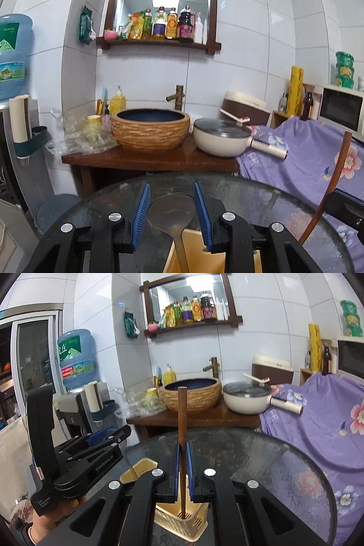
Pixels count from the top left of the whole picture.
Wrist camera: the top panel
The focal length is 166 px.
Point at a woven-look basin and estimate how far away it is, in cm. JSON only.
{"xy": [150, 130], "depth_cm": 64.0}
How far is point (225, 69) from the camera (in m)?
0.977
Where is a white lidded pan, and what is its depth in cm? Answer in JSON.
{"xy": [223, 136], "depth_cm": 65.4}
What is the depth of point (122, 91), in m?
0.984
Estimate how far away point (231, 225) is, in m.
0.072
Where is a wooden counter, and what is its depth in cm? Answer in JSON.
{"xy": [146, 159], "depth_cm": 67.0}
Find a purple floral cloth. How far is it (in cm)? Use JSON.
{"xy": [308, 156], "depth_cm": 63.7}
